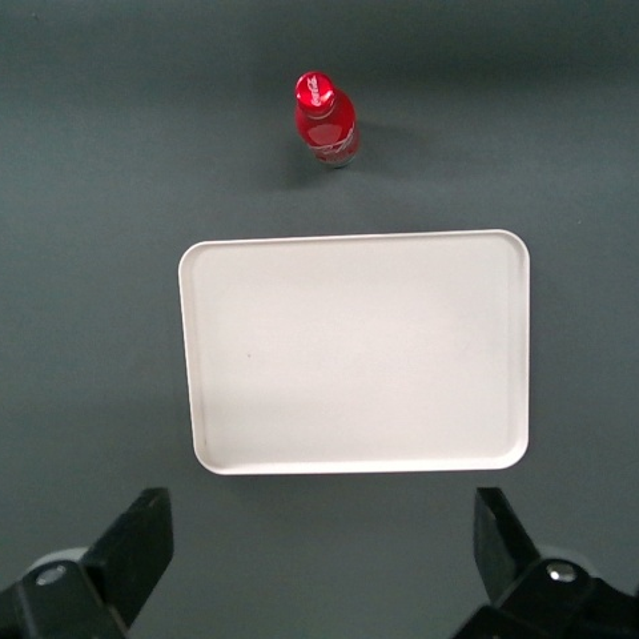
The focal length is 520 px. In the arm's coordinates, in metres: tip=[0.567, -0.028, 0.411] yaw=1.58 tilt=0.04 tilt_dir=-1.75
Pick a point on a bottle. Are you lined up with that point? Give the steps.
Bottle: pixel (326, 127)
Spot straight below the gripper: (357, 323)
Gap right in the image ≈ -0.016 m
Gap up in the image ≈ 0.176 m
Image right, in the arm's axes = (cos(yaw), sin(yaw)) = (cos(1.58), sin(1.58)) = (-0.009, 1.000)
Image up, in the arm's axes = (-sin(yaw), cos(yaw)) = (-1.000, -0.009)
Move = gap right × image right + gap up × image up = -0.016 × (-0.009, 1.000) + 0.176 × (-1.000, -0.009) = (-0.176, -0.018) m
Goal = tip + move = (0.567, -0.028) + (-0.176, -0.018) = (0.391, -0.046) m
Distance to move = √((-0.176)² + (-0.018)²) = 0.177 m
Lined up (within 0.02 m)? 0.177 ≥ 0.02, so no
